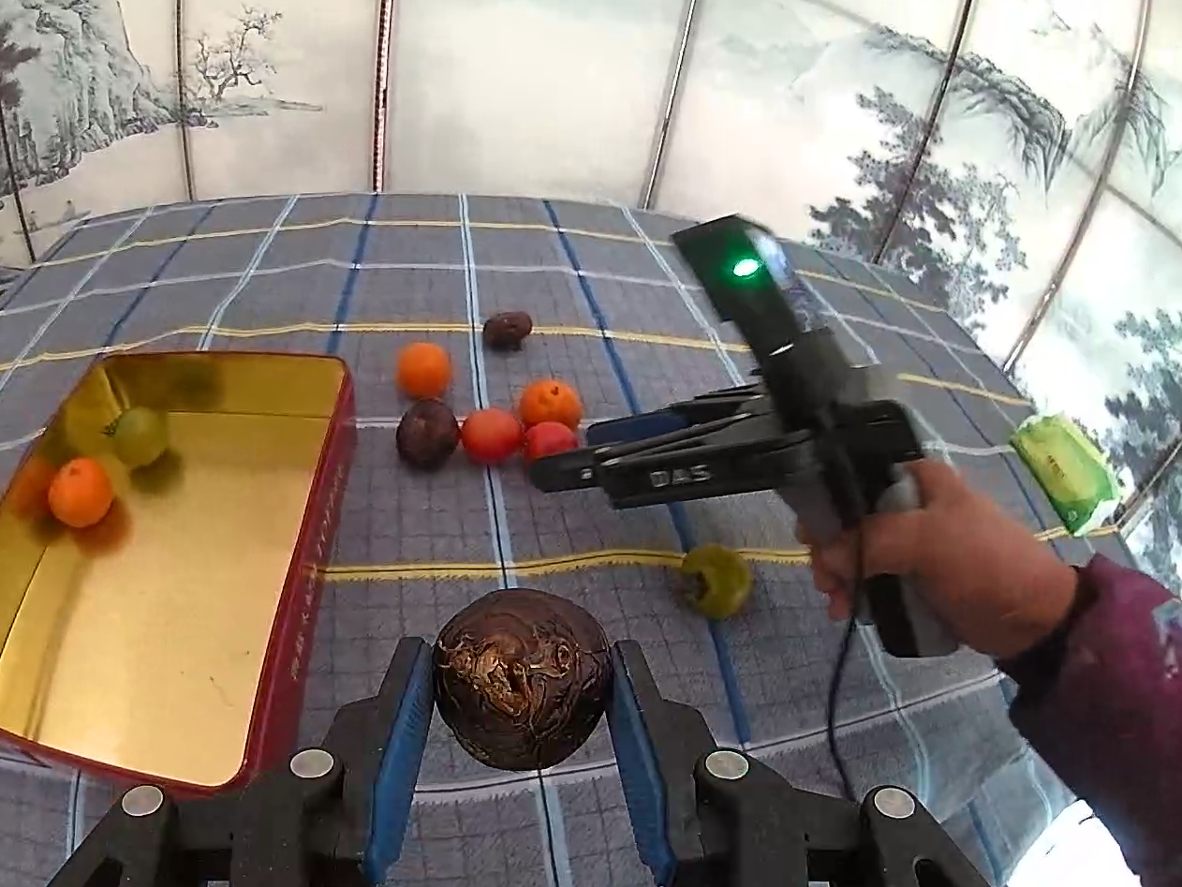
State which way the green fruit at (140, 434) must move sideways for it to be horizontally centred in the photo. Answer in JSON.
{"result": "right"}
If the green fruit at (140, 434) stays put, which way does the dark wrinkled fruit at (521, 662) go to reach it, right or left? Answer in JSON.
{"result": "left"}
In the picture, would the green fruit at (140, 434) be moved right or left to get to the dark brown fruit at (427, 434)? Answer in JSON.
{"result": "right"}
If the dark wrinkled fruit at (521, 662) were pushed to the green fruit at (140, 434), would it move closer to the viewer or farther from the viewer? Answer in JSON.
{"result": "farther"}
